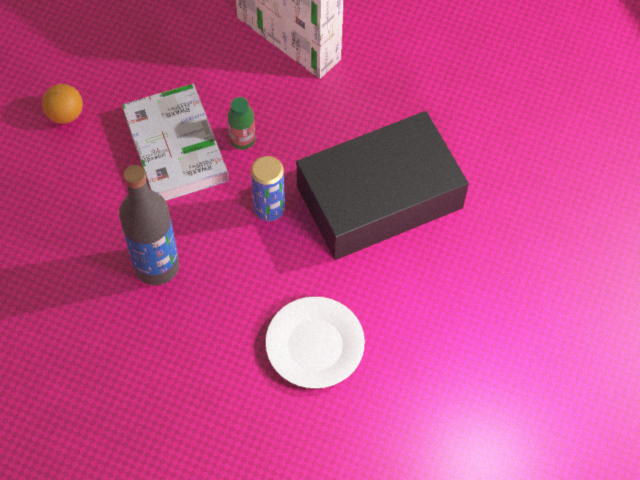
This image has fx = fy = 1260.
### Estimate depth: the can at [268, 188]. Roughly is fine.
~2.0 meters

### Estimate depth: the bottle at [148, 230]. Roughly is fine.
~1.9 meters

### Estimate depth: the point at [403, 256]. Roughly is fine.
~2.1 meters

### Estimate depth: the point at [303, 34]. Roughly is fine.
~2.2 meters

